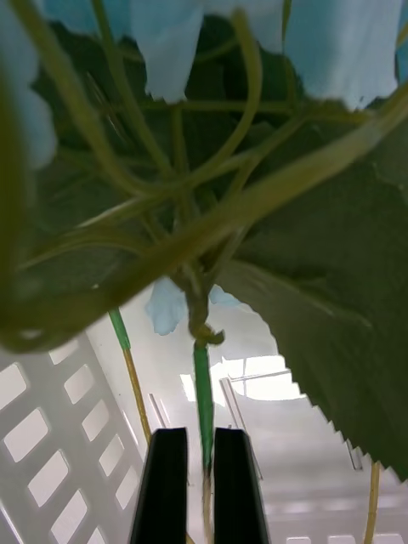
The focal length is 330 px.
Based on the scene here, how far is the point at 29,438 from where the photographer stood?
0.506ft

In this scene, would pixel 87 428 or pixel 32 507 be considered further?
pixel 87 428

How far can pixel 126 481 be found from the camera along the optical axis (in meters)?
0.20

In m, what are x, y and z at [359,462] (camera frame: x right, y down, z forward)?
(0.092, 0.112, 0.193)

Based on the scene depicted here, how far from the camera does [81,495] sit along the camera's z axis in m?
0.17

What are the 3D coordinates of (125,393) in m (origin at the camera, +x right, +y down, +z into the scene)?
(-0.049, 0.077, 0.212)

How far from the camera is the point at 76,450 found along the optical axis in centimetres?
17.7

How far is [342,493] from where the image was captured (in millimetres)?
200

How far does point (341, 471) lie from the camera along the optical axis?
0.20 metres

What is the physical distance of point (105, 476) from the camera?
7.53 inches

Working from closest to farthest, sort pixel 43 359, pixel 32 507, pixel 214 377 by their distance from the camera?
pixel 32 507
pixel 43 359
pixel 214 377

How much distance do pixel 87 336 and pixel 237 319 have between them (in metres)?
0.09

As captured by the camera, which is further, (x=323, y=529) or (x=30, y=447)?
(x=323, y=529)

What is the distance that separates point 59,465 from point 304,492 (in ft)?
0.48

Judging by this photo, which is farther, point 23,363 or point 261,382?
point 261,382

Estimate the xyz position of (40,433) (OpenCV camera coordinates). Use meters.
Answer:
(-0.078, 0.078, 0.160)

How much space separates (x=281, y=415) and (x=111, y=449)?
4.11 inches

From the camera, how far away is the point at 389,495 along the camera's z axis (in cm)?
19.4

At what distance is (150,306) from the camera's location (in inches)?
7.56

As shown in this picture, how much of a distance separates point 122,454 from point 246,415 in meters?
0.08

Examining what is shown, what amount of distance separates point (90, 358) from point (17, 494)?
7.5 cm

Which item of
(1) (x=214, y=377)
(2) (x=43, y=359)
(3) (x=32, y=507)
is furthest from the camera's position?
(1) (x=214, y=377)
